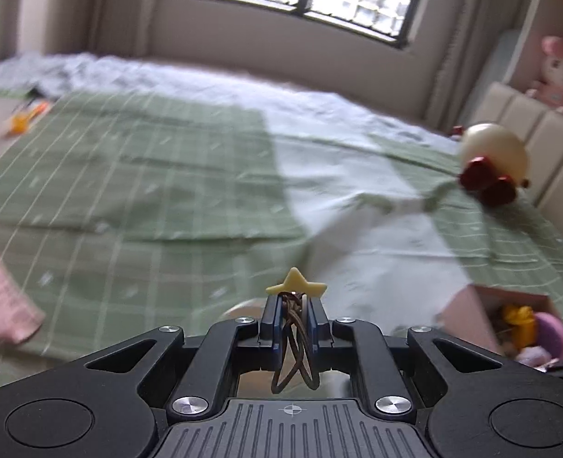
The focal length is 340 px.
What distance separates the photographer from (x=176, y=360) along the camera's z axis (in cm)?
8.4

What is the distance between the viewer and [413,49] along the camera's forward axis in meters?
1.841

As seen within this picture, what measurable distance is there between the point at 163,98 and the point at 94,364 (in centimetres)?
87.4

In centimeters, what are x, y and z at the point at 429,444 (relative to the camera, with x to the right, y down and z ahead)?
(2.6, 3.8, 4.8)

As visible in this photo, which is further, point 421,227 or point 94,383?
point 421,227

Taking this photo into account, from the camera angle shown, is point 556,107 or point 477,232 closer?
point 477,232

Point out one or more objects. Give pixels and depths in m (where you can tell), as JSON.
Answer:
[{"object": "yellow star charm", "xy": [296, 283]}, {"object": "pink box", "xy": [516, 323], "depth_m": 0.385}, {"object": "green checked bedspread", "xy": [143, 176], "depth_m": 0.519}]

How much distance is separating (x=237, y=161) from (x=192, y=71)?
0.696m

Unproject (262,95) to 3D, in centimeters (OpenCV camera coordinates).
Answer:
(-6.2, -42.4, 104.2)

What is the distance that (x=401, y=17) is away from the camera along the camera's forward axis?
178.8 centimetres

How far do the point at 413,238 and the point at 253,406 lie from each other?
0.573 meters

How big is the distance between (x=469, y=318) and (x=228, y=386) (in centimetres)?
39.4

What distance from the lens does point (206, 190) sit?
534 mm

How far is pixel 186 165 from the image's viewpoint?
57.9 centimetres

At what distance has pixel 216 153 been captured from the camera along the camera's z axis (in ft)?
2.104

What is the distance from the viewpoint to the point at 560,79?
975 millimetres

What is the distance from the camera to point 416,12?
1.730 metres

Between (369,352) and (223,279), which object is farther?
(223,279)
